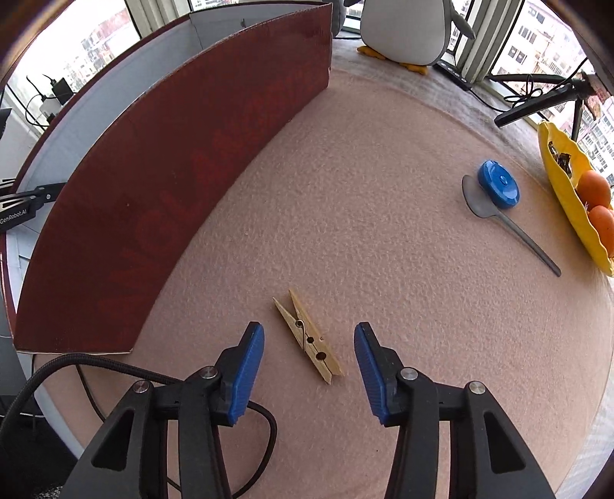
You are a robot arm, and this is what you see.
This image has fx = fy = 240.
distance camera to the spot at <461, 280> = 14.5 cm.
viewer distance to the spot at <334, 189> = 16.4 cm.
the spot at <495, 287> camera range = 14.3 cm.
the spot at <281, 367> distance from lens = 13.4 cm.
camera range to the spot at <261, 251> = 15.2 cm.
the spot at <461, 280> ↔ the spot at <281, 367> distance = 13.7 cm.
the spot at <273, 330> range from camera = 14.0 cm.
